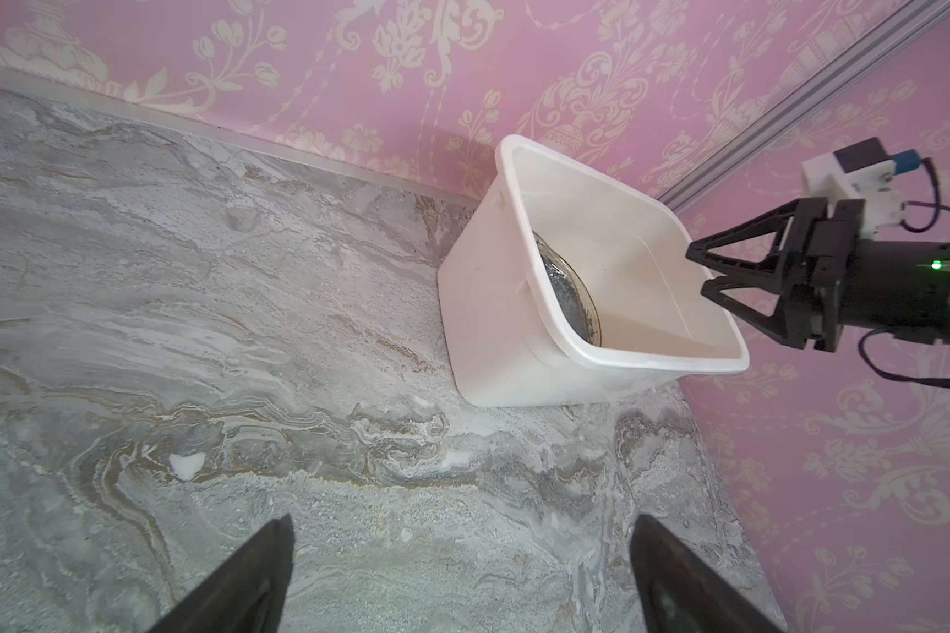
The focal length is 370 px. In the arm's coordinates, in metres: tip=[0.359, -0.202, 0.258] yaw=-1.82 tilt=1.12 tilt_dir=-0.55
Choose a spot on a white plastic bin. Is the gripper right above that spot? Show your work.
White plastic bin: pixel (523, 361)
Where the gripper would land: (281, 567)
Offset right in the picture ≈ 0.142 m
Offset up in the picture ≈ 0.141 m
Picture right, in the arm's axes = (cos(yaw), sin(yaw)) = (cos(-1.82), sin(-1.82)) = (-0.247, -0.969)
Picture up, in the arm's axes = (-sin(yaw), cos(yaw)) = (0.969, -0.247)
Move = offset right × picture right + offset up × picture up = 0.142 × (-0.247, -0.969) + 0.141 × (0.969, -0.247) = (0.102, -0.172) m
Goal = tip + move = (0.359, -0.202) + (0.102, -0.172) = (0.461, -0.374) m
Distance to move = √(0.102² + (-0.172)²) = 0.200 m
Lined up (within 0.02 m)? 0.200 ≥ 0.02, so no
